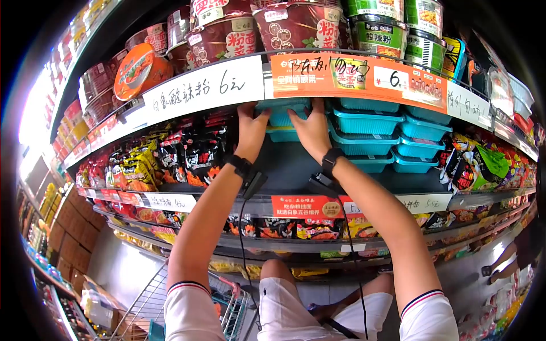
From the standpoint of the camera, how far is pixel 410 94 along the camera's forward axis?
0.193 metres

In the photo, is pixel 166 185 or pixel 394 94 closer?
pixel 394 94

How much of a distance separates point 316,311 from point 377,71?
1.115 metres

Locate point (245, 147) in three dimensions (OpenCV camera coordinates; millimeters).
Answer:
(-79, -72, 338)

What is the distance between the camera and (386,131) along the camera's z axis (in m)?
0.365

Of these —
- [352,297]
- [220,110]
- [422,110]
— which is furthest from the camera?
[352,297]

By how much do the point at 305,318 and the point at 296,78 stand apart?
0.741m

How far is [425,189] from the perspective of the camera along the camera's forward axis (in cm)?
40.9

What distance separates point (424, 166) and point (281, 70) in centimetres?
49.2

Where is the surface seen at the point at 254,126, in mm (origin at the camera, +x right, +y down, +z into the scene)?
(-62, -115, 339)

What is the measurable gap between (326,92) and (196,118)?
1.776 ft

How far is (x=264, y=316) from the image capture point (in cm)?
52.3

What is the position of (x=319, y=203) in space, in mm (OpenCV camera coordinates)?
(82, 48, 413)

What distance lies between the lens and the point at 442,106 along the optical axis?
0.188 metres

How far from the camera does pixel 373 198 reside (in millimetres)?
299

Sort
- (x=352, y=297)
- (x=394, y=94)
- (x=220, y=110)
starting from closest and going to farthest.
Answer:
(x=394, y=94) < (x=220, y=110) < (x=352, y=297)

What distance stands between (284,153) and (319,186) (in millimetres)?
257

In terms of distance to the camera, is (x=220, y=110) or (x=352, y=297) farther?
(x=352, y=297)

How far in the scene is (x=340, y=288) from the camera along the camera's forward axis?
102.1 centimetres

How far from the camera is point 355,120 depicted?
35.1 centimetres

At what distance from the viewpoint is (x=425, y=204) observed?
1.235 ft

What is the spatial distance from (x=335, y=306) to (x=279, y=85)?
0.937m

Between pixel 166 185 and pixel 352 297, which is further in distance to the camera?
pixel 352 297
